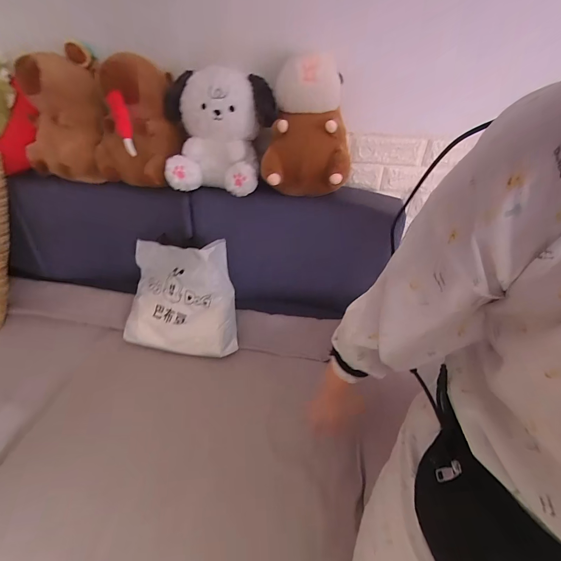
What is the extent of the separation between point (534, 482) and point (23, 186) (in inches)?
45.26

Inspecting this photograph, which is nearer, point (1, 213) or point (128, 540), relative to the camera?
point (128, 540)

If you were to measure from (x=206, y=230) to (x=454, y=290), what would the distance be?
2.332ft

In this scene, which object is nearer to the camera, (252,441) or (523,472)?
(523,472)

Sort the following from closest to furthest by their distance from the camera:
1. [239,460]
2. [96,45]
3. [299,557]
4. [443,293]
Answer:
[443,293]
[299,557]
[239,460]
[96,45]

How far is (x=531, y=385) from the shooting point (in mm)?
221

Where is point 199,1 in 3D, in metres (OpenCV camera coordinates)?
(-0.130, -0.450, 0.487)

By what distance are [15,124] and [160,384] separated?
2.454 ft

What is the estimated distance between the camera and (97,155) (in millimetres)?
726

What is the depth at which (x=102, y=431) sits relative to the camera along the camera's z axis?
627 mm

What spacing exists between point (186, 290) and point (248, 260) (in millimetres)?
219

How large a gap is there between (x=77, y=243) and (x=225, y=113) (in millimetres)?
634

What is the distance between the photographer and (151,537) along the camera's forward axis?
546 mm

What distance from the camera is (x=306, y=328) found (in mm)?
846

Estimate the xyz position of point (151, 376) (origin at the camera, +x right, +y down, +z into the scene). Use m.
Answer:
(-0.303, 0.225, 0.708)

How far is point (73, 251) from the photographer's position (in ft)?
3.145

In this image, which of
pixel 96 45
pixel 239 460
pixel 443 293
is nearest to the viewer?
pixel 443 293

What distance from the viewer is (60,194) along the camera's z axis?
2.706ft

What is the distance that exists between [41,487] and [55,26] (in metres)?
1.039

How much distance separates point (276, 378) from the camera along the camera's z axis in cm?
75.9

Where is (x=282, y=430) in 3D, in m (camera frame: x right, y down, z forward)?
(0.004, 0.345, 0.692)

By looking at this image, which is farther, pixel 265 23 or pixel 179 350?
pixel 179 350

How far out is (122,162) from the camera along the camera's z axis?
72.6 centimetres
